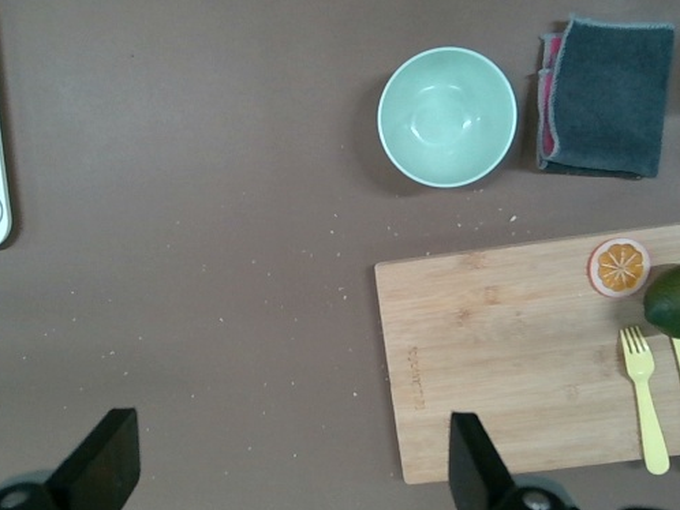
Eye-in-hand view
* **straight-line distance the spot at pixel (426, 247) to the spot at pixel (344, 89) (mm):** 176
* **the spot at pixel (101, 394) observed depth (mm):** 578
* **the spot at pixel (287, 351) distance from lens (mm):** 559
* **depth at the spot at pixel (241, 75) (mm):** 509
